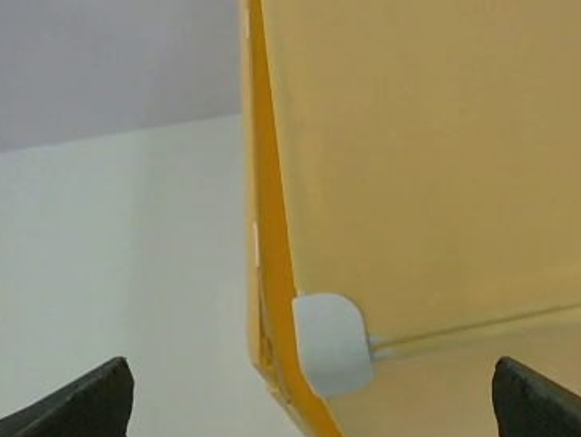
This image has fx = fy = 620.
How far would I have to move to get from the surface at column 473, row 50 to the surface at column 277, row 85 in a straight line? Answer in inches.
About 3.2 inches.
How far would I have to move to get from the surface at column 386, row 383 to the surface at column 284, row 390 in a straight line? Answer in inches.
About 1.5 inches.
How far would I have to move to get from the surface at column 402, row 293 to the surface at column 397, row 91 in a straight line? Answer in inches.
About 3.6 inches.
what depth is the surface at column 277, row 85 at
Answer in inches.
Estimated at 10.6 inches.
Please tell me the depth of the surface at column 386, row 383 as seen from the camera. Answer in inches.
The depth is 8.4 inches.
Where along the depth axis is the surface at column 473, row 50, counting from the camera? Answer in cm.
Close to 25.6 centimeters.
